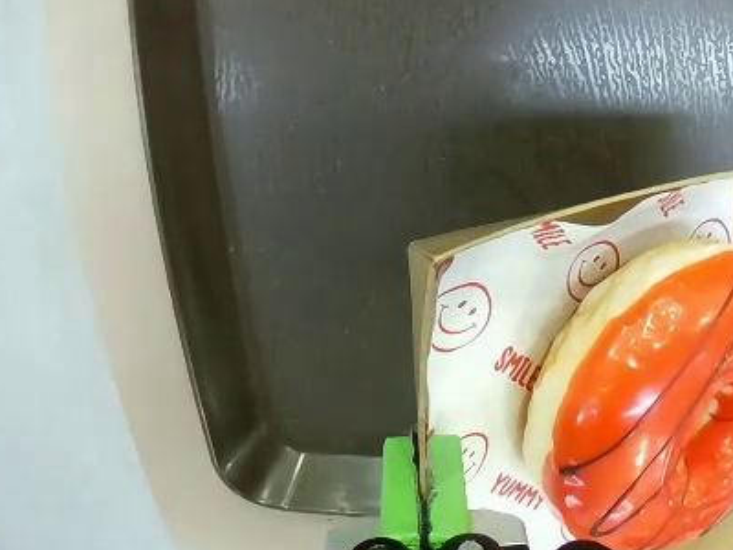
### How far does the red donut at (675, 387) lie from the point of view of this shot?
140 millimeters.

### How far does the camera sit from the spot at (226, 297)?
Close to 296 millimeters.

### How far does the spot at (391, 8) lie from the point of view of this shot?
Roughly 239 millimeters from the viewpoint.

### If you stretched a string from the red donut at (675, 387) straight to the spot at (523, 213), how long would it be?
Best guess: 127 millimeters.

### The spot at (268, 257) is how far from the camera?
About 288 millimeters from the camera.

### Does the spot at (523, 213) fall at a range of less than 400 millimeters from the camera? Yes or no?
yes

